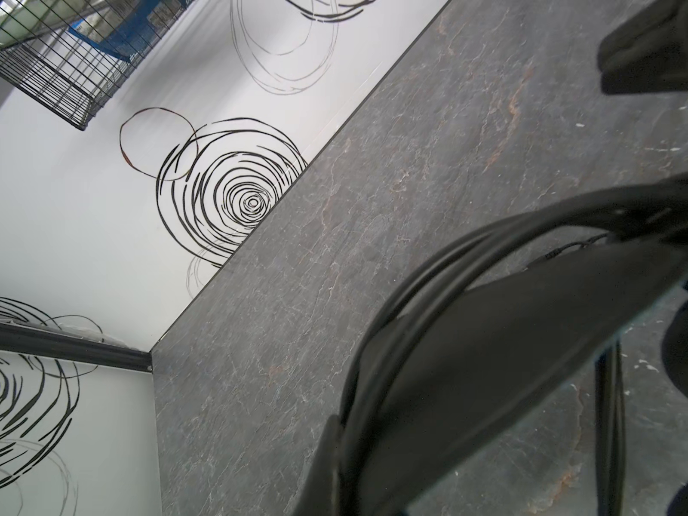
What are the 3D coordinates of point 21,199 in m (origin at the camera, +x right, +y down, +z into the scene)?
(-0.508, -0.087, 0.468)

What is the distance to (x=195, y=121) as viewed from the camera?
52.7 cm

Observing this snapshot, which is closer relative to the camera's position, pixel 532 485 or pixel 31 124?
pixel 532 485

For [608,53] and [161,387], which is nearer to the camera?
[608,53]

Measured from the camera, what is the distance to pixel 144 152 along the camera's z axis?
51.6 cm

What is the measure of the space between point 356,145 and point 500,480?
1.657 ft

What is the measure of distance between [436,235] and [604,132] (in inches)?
8.25

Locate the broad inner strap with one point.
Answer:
(499, 357)

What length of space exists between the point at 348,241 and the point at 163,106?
1.237 feet

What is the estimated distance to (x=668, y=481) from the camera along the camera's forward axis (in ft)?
0.646

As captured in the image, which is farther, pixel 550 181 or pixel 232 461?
pixel 232 461

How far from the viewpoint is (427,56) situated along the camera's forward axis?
1.802 ft

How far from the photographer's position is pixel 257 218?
2.198 feet

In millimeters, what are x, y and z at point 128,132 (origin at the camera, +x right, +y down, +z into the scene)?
(-357, -195, 490)

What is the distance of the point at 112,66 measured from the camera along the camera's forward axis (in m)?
0.392

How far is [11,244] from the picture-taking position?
49.3cm

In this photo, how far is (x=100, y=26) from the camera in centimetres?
33.1

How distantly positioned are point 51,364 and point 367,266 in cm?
63.2
